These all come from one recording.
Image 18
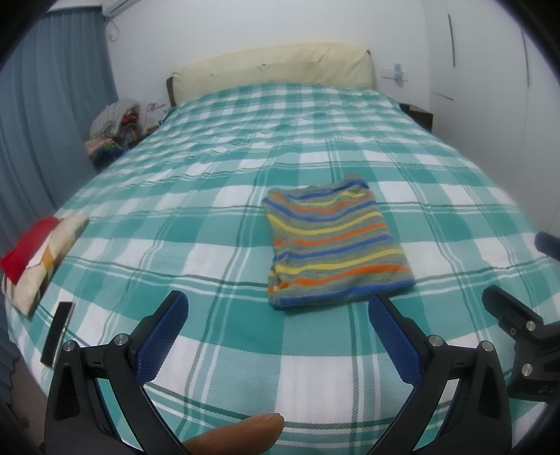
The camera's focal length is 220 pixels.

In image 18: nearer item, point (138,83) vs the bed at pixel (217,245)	the bed at pixel (217,245)
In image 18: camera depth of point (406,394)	13.9 cm
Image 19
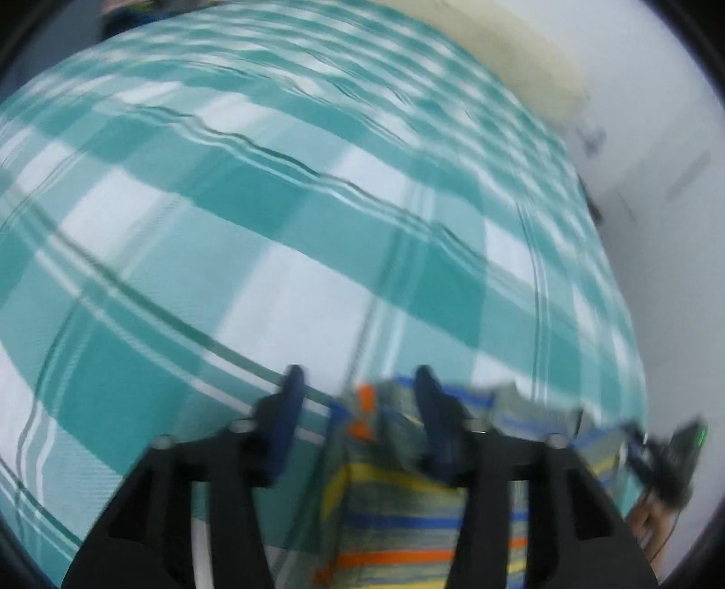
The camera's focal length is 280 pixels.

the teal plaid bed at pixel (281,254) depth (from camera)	17.8 cm
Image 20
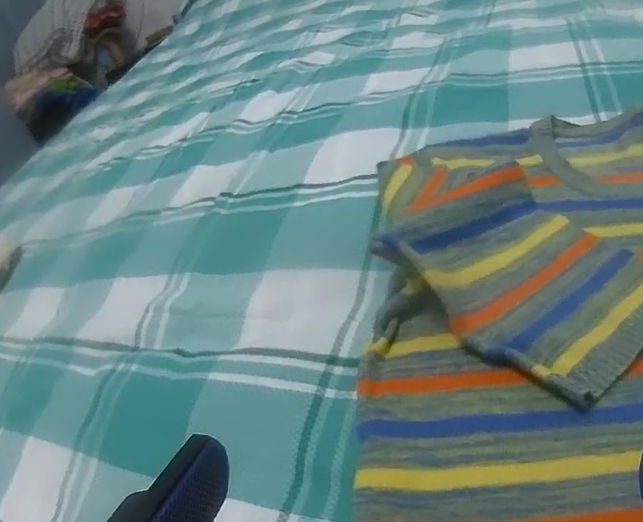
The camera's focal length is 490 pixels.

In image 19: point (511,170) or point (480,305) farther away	point (511,170)
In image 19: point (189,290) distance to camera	14.3 cm
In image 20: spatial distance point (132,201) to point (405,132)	33.4 cm
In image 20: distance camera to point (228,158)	53.7 cm
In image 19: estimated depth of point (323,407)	14.5 cm
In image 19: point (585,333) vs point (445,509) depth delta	17.8 cm
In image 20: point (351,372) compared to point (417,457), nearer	point (417,457)
